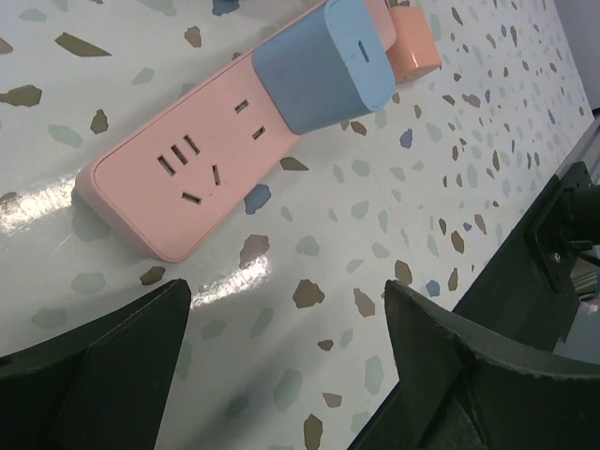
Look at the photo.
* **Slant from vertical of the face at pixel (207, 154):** 82 deg
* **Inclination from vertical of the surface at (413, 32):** 83 deg
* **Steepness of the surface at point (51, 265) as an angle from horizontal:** 0 deg
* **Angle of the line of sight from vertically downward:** 36 deg
